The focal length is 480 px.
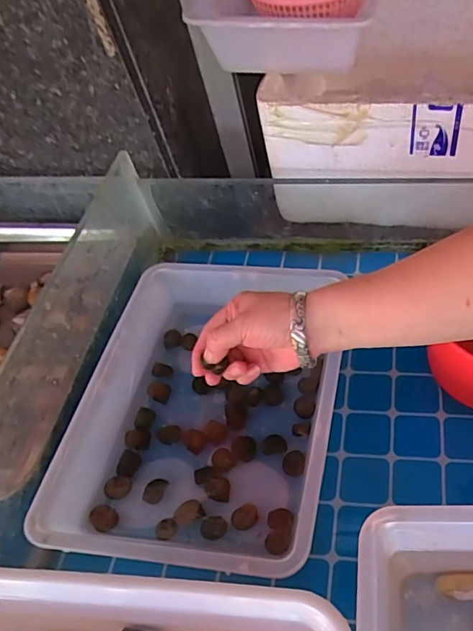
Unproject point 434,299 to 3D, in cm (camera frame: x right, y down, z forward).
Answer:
(15.7, -0.9, 35.1)

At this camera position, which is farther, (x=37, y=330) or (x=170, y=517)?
(x=37, y=330)

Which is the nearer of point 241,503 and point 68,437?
point 241,503

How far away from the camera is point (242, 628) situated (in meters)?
0.278

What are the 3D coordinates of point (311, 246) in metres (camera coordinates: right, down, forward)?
(0.117, -0.088, 0.693)

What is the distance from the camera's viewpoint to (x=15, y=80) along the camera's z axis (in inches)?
26.58

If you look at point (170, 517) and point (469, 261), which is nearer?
point (469, 261)

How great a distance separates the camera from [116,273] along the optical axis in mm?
634

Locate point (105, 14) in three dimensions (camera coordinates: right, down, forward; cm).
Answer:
(-11.9, -29.8, 58.8)

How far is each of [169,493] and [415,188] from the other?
1.487 feet

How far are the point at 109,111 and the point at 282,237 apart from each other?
254 millimetres

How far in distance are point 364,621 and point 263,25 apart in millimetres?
611

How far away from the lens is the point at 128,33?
0.617 m

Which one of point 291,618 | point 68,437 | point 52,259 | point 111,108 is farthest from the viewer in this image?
point 52,259

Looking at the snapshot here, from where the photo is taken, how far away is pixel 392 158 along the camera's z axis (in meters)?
0.609

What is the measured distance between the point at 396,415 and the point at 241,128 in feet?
1.962

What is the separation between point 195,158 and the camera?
0.795 metres

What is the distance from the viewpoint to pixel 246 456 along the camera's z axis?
0.484 meters

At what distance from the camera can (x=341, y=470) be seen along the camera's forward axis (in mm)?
469

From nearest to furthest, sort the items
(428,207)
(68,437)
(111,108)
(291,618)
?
(291,618) < (68,437) < (428,207) < (111,108)

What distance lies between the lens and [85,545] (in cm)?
40.8

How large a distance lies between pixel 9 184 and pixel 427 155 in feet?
1.813

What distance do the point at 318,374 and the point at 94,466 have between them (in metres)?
0.247
